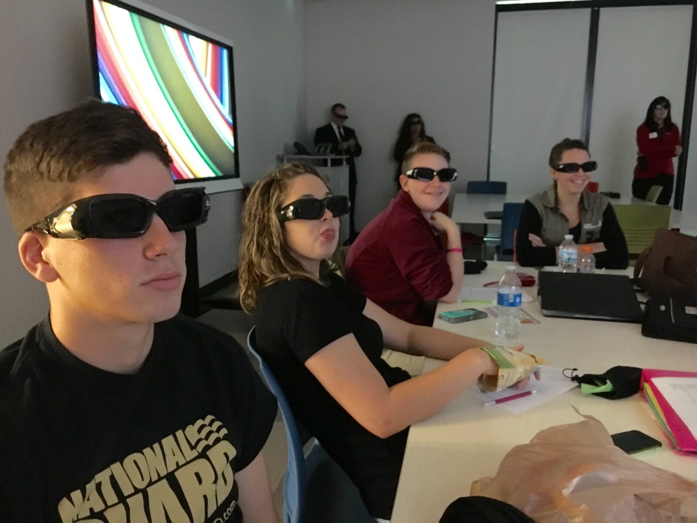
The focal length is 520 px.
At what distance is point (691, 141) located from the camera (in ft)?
21.4

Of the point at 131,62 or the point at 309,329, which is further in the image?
the point at 131,62

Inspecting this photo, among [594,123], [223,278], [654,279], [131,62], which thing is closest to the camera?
[654,279]

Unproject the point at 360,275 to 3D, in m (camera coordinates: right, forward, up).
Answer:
(0.05, 2.13, -0.06)

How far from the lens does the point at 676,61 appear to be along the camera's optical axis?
6.38 m

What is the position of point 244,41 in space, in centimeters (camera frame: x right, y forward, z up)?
(-101, 500, 212)

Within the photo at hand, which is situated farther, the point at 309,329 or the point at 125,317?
the point at 309,329

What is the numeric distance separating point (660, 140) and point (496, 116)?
6.42ft

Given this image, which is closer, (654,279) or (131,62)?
(654,279)

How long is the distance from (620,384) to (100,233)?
3.72ft

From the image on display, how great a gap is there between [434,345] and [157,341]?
90 cm

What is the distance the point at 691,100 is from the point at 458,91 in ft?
9.30

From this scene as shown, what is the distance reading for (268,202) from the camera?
1.43 m

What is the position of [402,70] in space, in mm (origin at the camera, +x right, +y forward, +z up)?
(720, 6926, 2556)

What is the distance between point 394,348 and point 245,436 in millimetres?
798

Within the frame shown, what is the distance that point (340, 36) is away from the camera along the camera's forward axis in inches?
274

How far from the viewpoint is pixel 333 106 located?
687cm

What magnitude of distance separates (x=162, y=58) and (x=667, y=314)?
10.1ft

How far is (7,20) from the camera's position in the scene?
7.93ft

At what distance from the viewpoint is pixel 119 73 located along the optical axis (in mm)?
2887

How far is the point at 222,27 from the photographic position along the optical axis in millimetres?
4590

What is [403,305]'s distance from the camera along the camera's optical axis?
215 cm

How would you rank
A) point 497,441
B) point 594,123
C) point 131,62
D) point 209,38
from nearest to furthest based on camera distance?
point 497,441
point 131,62
point 209,38
point 594,123
